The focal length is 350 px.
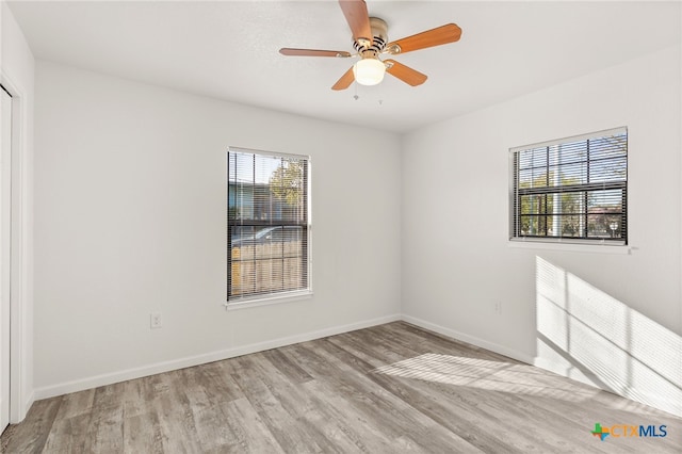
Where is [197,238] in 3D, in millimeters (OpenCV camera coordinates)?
(-1368, 107, 3359)

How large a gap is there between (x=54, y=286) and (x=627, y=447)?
13.3 ft

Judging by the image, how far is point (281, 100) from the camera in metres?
3.51

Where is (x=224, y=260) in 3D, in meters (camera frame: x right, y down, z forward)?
(-1.16, 0.33, 3.51)

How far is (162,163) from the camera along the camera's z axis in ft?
10.4

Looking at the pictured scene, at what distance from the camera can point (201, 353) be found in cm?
337

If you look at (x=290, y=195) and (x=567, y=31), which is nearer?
(x=567, y=31)

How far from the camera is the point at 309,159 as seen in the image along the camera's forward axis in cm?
408

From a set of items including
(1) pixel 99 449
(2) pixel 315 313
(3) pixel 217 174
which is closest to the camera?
(1) pixel 99 449

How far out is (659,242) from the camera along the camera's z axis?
256 centimetres

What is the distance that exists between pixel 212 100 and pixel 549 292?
3.66 m

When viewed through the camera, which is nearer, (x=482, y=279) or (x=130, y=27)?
(x=130, y=27)

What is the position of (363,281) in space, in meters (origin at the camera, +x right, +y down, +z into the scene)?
(0.29, 0.71, 4.53)

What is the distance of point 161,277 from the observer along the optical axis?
3168 mm

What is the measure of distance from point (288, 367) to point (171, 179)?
2040 mm

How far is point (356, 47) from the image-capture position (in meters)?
2.14

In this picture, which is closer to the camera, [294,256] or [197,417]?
[197,417]

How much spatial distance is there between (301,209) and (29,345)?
259cm

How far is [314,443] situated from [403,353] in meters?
1.68

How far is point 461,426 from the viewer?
7.58ft

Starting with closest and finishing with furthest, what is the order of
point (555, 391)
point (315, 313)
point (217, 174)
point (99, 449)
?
point (99, 449)
point (555, 391)
point (217, 174)
point (315, 313)

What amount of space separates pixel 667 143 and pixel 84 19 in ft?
13.1

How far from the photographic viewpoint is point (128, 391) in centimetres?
279
